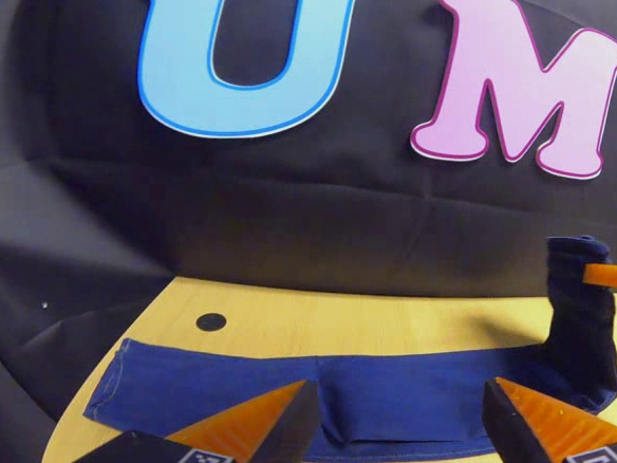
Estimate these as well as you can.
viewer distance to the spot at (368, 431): 13 in
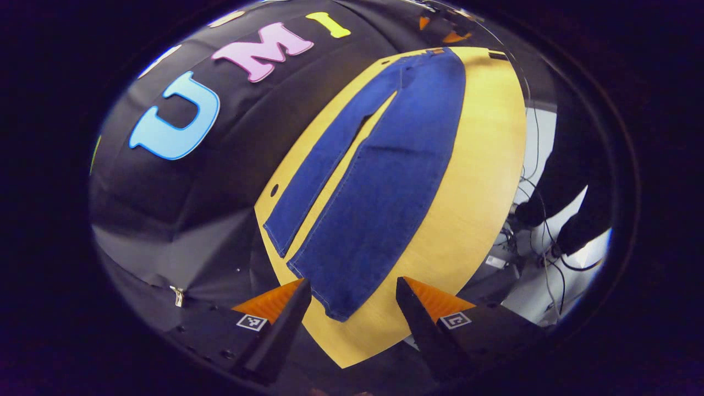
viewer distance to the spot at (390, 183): 10 in
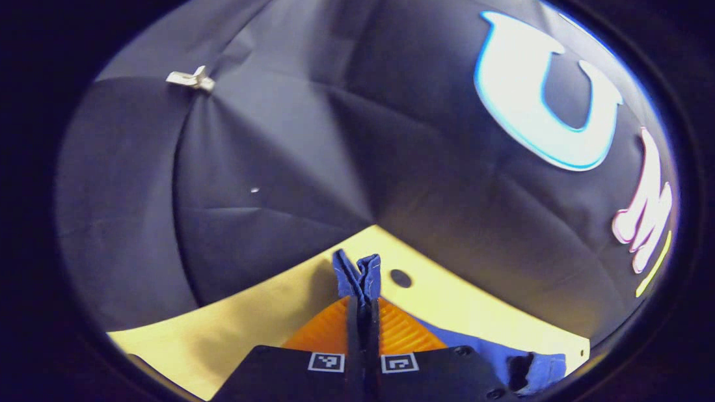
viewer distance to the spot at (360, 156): 16 in
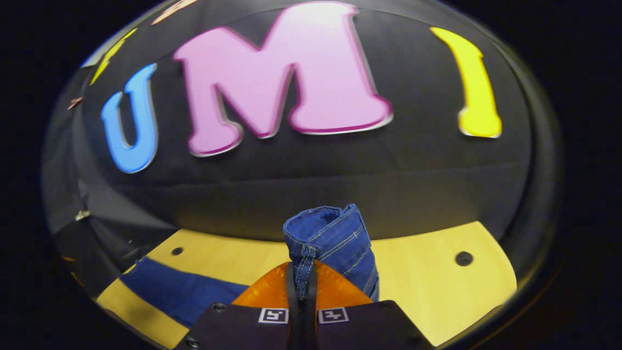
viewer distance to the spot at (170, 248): 17 in
